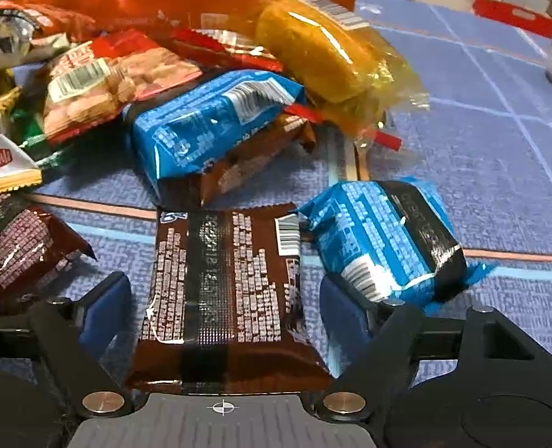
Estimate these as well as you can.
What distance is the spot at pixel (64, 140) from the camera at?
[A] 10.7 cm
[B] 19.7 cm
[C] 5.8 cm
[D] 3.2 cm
B
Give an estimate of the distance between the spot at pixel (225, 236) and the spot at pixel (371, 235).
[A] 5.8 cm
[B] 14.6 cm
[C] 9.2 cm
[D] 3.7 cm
A
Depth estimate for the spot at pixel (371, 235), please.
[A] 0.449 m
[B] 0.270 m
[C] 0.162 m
C
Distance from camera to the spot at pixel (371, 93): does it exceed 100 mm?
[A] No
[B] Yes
B
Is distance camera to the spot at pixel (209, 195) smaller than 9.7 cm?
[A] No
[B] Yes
A
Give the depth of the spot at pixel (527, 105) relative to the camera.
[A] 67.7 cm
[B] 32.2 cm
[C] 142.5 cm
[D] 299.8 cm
B
